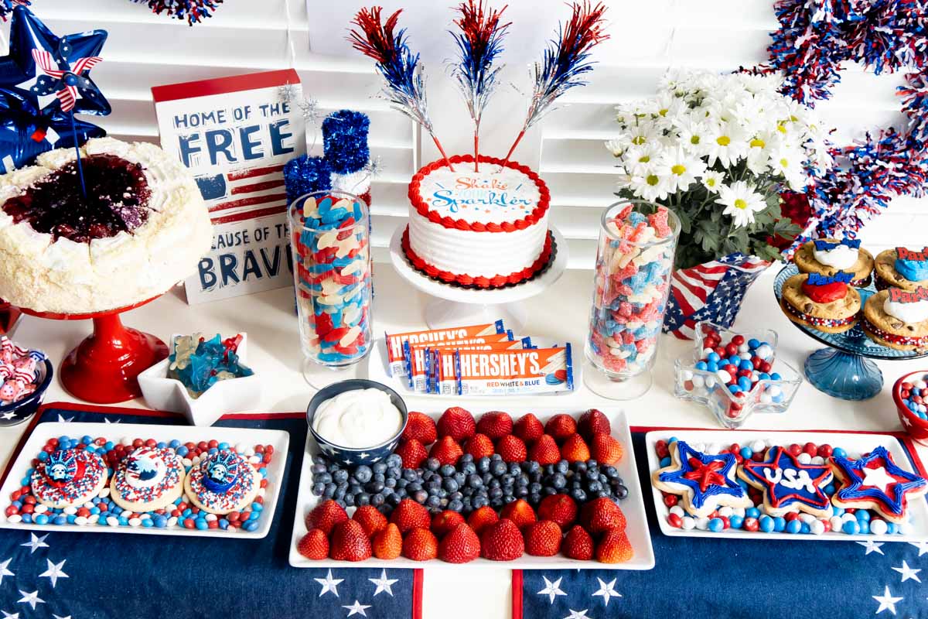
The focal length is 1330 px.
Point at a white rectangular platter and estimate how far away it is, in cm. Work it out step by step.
Pixel: (518, 564)
Opposite edges: (295, 522), (643, 506)
Span in the image = sqrt((643 - 295)^2 + (522 - 506)^2) = 348 px
Actual span ≈ 42.6 cm
Depth = focal length * actual span / span in the image = 1330 * 42.6 / 348 = 162.8 cm
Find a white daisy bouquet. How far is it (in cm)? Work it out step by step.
Pixel: (719, 161)
Opposite edges: (617, 117), (803, 190)
Span in the image = sqrt((803 - 617)^2 + (190 - 117)^2) = 200 px
Actual span ≈ 26.1 cm
Depth = focal length * actual span / span in the image = 1330 * 26.1 / 200 = 173.6 cm
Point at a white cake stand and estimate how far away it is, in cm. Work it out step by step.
Pixel: (477, 300)
Opposite edges: (397, 272), (555, 282)
Span in the image = sqrt((555 - 397)^2 + (282 - 272)^2) = 158 px
Actual span ≈ 22.0 cm
Depth = focal length * actual span / span in the image = 1330 * 22.0 / 158 = 185.2 cm
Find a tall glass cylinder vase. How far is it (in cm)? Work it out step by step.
Pixel: (628, 297)
Opposite edges: (613, 397), (643, 203)
Span in the image = sqrt((643 - 613)^2 + (397 - 203)^2) = 196 px
Actual span ≈ 25.8 cm
Depth = focal length * actual span / span in the image = 1330 * 25.8 / 196 = 175.1 cm
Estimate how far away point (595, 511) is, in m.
1.60
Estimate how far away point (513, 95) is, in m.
1.90
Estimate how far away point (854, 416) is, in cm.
178.9
